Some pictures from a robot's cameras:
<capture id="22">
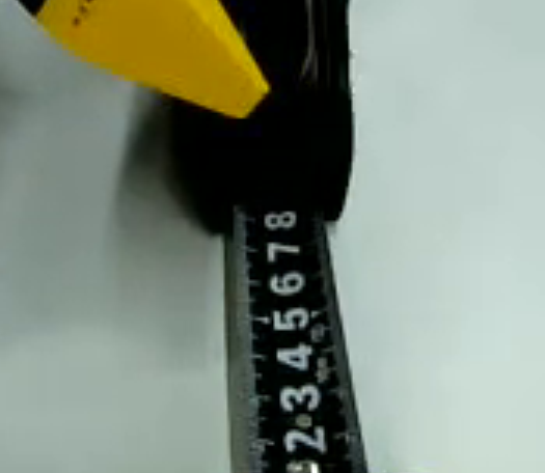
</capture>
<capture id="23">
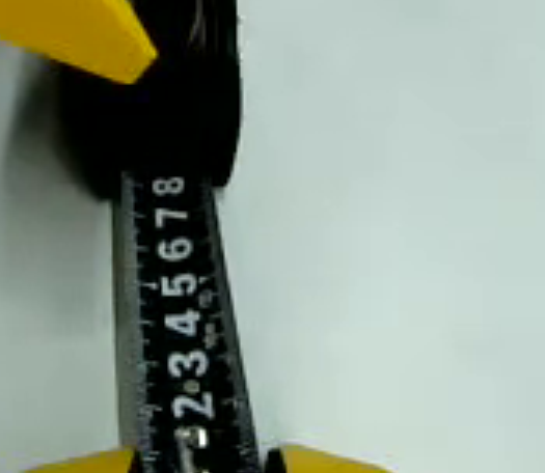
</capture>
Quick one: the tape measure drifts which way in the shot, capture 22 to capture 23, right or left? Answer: left
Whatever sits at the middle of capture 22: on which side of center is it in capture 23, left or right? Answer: left
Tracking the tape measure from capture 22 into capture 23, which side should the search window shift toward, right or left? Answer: left
